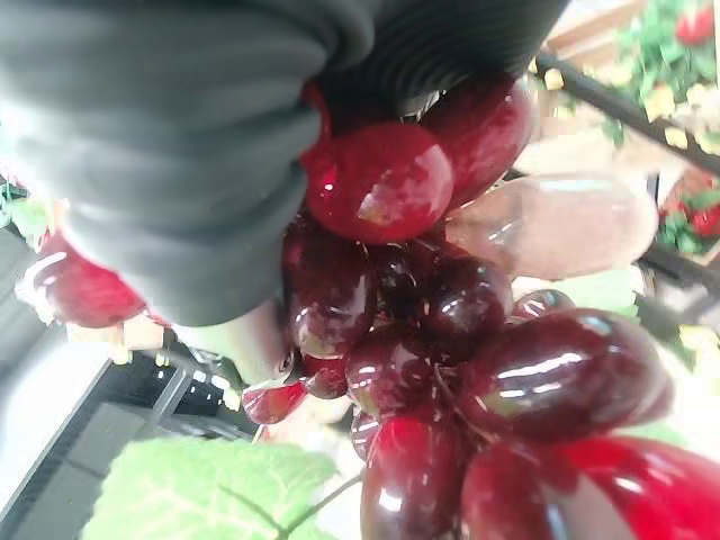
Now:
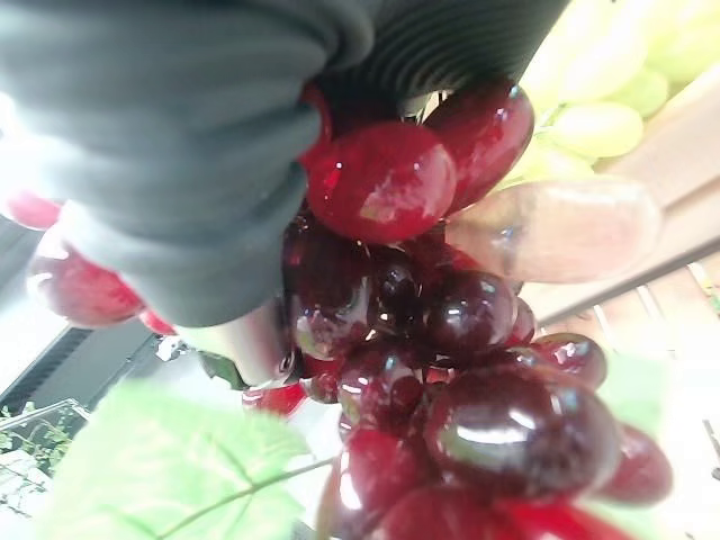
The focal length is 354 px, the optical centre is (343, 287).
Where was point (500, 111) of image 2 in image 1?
moved
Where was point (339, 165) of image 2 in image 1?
moved
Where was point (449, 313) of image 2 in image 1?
moved
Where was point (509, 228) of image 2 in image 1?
moved
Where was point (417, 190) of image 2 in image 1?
moved
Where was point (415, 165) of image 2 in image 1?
moved
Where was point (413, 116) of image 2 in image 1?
moved
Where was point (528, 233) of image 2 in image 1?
moved
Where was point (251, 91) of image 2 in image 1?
on the gripper
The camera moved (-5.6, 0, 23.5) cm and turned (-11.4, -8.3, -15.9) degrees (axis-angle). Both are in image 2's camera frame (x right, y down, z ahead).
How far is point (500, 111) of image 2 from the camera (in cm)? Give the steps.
Same point in image 1: it moved, so can't triangulate
Depth ≈ 7.0 cm
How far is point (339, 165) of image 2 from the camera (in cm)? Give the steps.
Same point in image 1: it moved, so can't triangulate
Depth ≈ 6.4 cm
